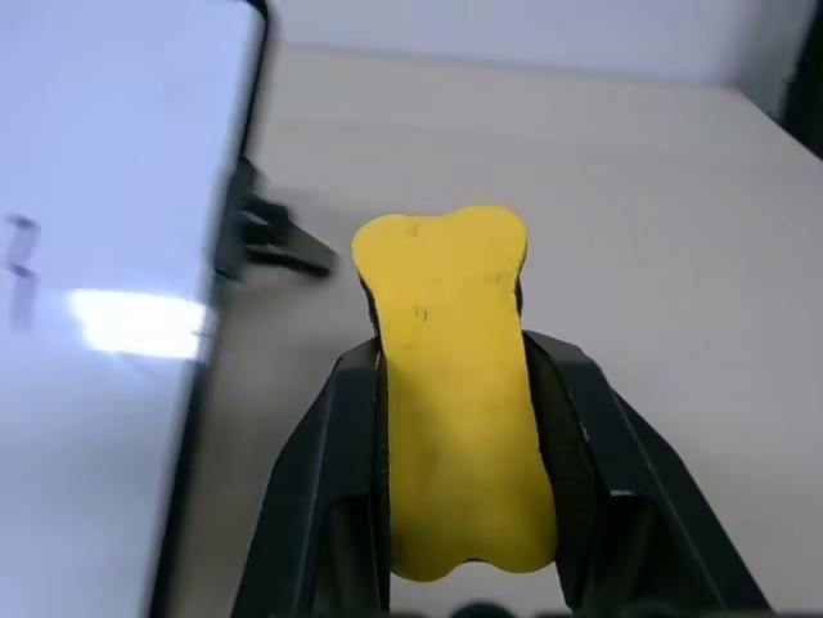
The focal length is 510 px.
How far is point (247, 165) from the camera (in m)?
0.16
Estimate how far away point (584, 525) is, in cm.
6.6
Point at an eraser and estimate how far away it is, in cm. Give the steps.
Location: (457, 385)
Opposite edges: (436, 216), (471, 560)
Apparent size = √((471 - 436)² + (560 - 216)²) = 346 px
Real size ≈ 6.3 cm
Distance from the camera = focal length · real size / apparent size = 510 · 6.3 / 346 = 9.3 cm
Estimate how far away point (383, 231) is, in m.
0.10
